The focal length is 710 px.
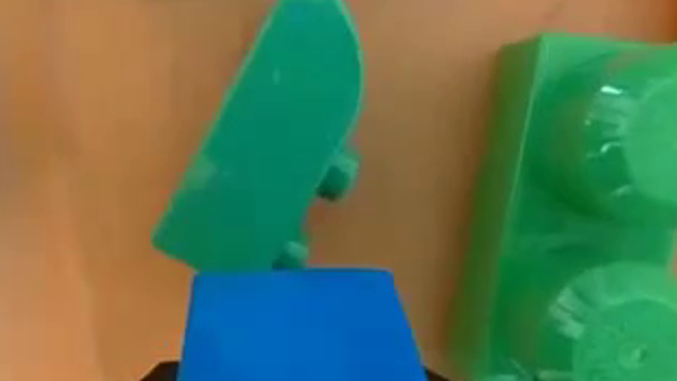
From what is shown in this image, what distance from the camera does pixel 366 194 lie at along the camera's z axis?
141 millimetres

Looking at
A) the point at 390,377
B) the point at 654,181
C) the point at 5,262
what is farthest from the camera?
the point at 5,262

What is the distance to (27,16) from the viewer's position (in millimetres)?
128

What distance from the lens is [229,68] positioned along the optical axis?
13.4 cm

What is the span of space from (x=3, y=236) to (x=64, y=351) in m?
0.027

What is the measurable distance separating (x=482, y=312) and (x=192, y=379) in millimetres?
66

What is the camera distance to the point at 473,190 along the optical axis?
144 mm

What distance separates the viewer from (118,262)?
13.6 centimetres

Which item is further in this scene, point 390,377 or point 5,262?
point 5,262

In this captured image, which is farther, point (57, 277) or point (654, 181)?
point (57, 277)

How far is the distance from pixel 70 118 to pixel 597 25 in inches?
3.95

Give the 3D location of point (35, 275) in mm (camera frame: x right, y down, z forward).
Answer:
(-61, 17, 134)

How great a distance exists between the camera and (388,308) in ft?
0.333

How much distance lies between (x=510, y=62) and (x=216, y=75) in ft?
0.176

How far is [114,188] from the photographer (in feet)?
0.439

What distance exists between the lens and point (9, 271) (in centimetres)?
13.3

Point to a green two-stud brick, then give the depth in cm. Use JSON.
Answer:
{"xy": [612, 234], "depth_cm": 12.6}

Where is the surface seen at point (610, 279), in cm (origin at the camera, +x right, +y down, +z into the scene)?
(4.2, 1.4, 11.7)
